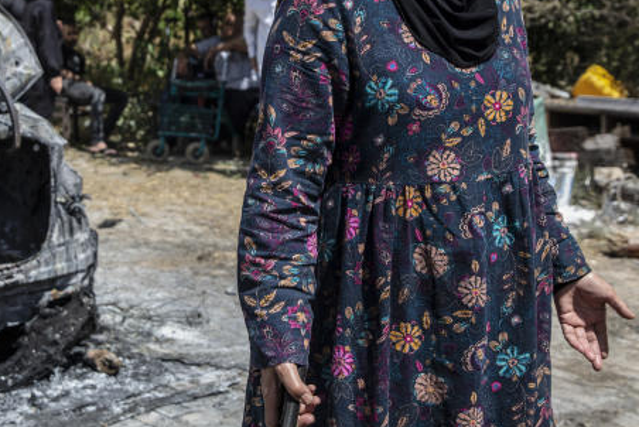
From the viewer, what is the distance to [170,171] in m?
11.7

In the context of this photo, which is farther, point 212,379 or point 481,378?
point 212,379

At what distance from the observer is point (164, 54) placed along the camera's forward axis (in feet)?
45.0

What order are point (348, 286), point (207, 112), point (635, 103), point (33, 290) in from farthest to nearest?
1. point (207, 112)
2. point (635, 103)
3. point (33, 290)
4. point (348, 286)

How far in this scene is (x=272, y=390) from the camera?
230cm

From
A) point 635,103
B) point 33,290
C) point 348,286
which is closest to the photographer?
point 348,286

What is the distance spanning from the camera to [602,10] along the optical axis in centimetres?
1171

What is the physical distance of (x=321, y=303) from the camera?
7.70 feet

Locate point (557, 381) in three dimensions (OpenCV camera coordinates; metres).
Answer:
(1.15, 0.81, 5.80)

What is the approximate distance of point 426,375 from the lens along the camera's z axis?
2330 millimetres

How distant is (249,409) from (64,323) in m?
3.08

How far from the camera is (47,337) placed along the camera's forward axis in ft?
17.4

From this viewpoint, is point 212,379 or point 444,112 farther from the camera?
point 212,379

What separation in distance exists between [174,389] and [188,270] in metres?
2.41

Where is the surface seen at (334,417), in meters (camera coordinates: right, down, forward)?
(0.03, 0.40, 2.30)

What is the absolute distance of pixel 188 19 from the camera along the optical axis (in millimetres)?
13396

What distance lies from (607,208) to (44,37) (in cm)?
517

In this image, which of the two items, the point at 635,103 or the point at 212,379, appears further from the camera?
the point at 635,103

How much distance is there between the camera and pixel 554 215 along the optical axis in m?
2.62

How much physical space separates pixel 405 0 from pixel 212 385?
11.3 feet

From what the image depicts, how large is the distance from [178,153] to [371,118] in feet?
34.8

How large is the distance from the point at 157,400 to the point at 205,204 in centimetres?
507

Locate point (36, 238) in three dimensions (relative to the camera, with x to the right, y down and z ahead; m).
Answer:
(-1.39, 0.12, 5.58)
